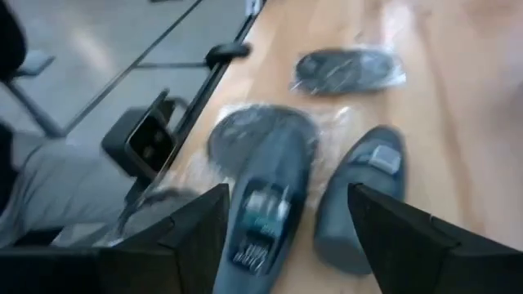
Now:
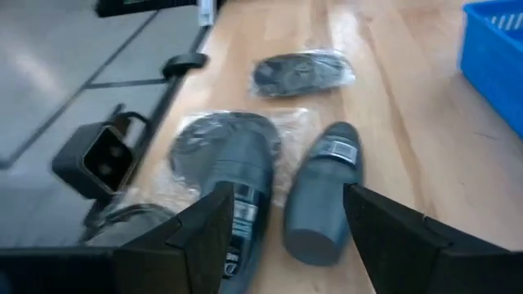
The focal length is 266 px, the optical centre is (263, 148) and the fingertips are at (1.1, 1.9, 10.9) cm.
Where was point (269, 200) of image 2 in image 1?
[303, 201]
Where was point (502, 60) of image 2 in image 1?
out of view
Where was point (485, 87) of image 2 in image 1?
out of view
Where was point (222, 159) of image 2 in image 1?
[259, 155]
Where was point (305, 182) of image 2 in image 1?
[339, 186]
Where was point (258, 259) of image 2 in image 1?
[285, 260]
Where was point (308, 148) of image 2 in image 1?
[347, 150]
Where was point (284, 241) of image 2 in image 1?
[314, 245]
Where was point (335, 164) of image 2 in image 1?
[374, 170]
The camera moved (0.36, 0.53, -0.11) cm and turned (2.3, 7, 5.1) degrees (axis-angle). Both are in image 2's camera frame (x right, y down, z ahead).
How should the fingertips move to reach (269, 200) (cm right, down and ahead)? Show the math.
Match in image 1: (303, 201)
Lens distortion: small
Without the rotation = (303, 201) rotated by (-2.3, -7, -5.1) degrees = (275, 209)
Parallax in y = 209 − 200 = 9 px, too small to triangulate
Depth by eye ≈ 16.5 cm
Right of the camera = (x − centre x) × depth / focal length = (269 − 263) × 16.5 / 266 = 0.4 cm
Down from the camera = (y − centre y) × depth / focal length = (200 − 148) × 16.5 / 266 = 3.2 cm
Offset = (right, down, depth) − fingertips = (0.4, 3.2, 16.5) − (1.1, 1.9, 10.9) = (-0.7, 1.3, 5.6) cm
Between the fingers? no
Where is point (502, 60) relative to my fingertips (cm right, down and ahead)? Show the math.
Match in image 1: out of view, so can't triangulate
Depth by eye ≈ 19.3 cm
Right of the camera ≈ 17.5 cm
Down from the camera ≈ -6.5 cm
Offset = (right, down, depth) − fingertips = (17.5, -6.5, 19.3) − (1.1, 1.9, 10.9) = (16.4, -8.4, 8.4) cm
Between the fingers? no
